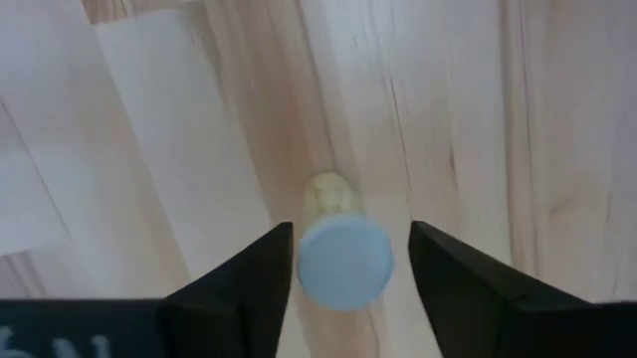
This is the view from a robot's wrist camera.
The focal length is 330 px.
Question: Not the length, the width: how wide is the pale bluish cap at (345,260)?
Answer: Probably around 2.6 cm.

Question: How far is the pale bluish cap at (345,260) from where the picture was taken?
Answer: Roughly 8.6 cm from the viewpoint.

